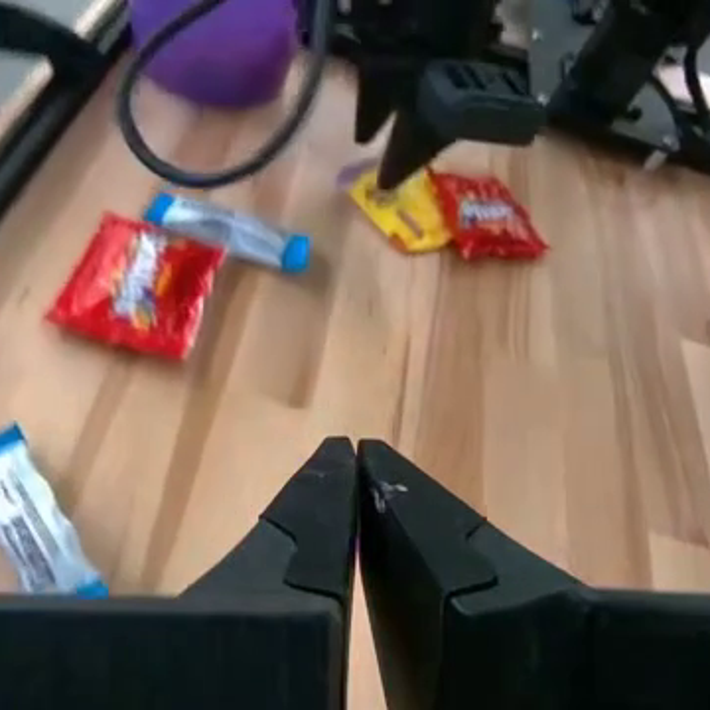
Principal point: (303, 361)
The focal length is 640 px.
Input: Report the vector from the camera to the red candy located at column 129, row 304 as three numbers in centimetres, with axes x forward, y right, z down.
Output: (31.8, -8.6, -2.8)
